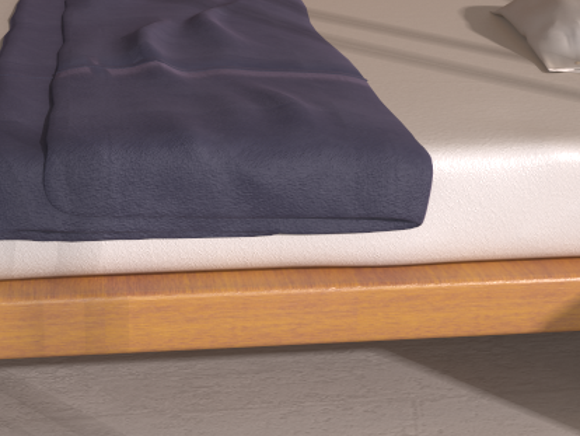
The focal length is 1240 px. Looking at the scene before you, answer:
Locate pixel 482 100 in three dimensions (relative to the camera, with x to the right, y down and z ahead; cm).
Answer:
(44, -27, 284)

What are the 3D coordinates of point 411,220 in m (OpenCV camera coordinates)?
(0.24, 0.00, 2.47)

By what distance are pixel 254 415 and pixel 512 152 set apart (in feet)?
2.50

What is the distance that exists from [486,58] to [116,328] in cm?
134

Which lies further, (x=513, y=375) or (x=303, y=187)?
(x=513, y=375)

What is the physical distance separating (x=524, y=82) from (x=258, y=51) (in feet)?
2.20

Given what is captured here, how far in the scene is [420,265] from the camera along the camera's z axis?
8.49 feet

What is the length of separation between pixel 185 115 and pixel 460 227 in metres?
0.61

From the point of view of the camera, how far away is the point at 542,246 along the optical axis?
2596 mm

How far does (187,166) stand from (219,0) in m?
1.50

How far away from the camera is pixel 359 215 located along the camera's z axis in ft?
8.02

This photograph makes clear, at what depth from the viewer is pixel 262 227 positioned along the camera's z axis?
2.45m

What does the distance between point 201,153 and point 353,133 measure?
12.9 inches

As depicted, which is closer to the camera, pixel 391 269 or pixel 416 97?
pixel 391 269

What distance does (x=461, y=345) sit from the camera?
2.94 metres

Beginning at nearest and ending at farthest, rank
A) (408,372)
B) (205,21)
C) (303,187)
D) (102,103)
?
1. (303,187)
2. (102,103)
3. (408,372)
4. (205,21)

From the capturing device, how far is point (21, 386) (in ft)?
8.87

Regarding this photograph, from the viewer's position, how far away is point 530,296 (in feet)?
8.39

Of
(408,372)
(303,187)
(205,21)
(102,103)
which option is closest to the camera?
(303,187)

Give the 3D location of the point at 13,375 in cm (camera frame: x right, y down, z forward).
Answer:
(-60, 34, 275)

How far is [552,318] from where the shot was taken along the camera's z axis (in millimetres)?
2583

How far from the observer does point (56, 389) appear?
2.70m
